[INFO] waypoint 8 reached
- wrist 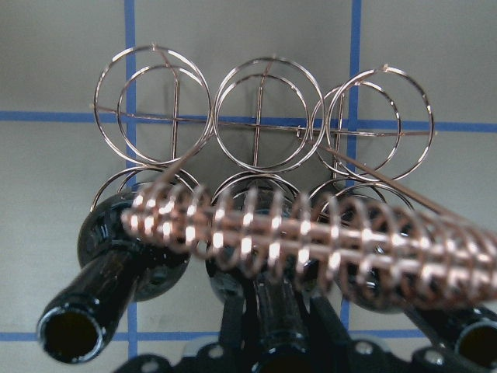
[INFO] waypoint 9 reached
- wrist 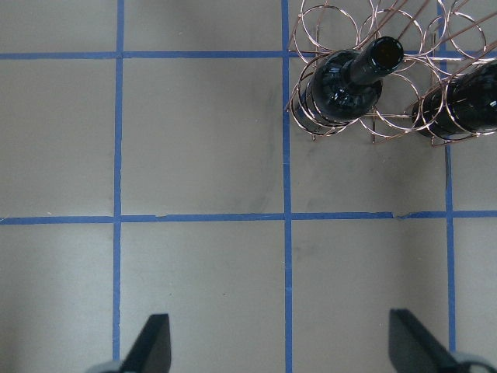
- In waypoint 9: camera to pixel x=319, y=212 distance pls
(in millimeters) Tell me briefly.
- Approximately 521 mm.
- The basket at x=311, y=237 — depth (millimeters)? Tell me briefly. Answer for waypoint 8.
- Looks like 144 mm.
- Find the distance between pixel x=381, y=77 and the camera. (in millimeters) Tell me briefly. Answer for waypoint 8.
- Maybe 388 mm.
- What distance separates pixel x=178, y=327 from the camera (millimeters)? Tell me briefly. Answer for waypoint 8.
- 401 mm or so.
